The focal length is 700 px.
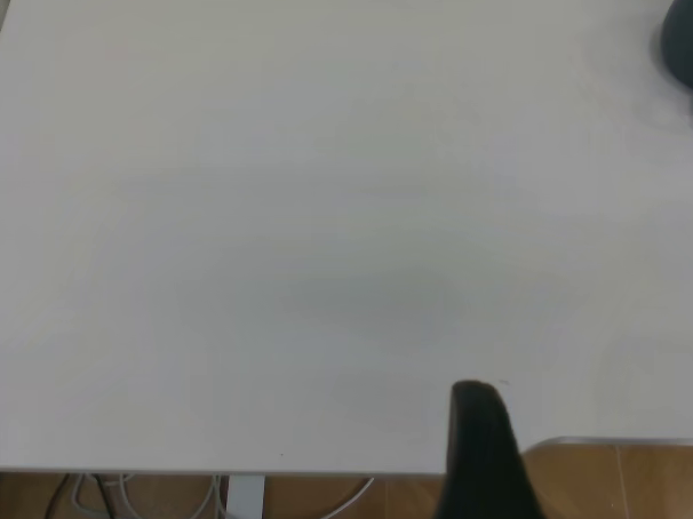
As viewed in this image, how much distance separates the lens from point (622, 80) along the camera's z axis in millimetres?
572

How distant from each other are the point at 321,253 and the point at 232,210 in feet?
0.25

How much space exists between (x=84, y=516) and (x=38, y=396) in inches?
35.11

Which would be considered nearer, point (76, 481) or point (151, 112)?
point (151, 112)

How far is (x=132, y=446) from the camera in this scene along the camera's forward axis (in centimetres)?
45.7

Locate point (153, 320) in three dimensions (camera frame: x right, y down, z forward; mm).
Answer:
(-135, 43, 495)

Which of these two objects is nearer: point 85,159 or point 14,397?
point 14,397

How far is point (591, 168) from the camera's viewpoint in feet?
1.76

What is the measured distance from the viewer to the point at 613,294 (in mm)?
491

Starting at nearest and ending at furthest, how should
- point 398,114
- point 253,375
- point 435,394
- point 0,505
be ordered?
point 435,394, point 253,375, point 398,114, point 0,505

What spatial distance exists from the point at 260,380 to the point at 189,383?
4.8cm

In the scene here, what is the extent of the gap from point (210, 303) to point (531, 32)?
35.1 cm

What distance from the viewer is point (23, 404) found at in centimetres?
47.2

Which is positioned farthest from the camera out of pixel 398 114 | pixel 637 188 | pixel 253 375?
pixel 398 114

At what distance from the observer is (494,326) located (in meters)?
0.48

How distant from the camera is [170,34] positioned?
24.00 inches

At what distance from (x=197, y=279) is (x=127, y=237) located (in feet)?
0.21

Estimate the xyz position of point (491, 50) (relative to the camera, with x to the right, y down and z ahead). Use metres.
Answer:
(0.121, -0.175, 0.590)

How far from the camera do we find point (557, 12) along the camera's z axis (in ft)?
1.99

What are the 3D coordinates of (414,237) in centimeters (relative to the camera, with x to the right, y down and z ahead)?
(5.0, -1.7, 51.7)

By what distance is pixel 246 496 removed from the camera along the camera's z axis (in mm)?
1243

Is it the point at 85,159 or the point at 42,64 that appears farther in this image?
the point at 42,64

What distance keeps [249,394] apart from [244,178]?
171 mm
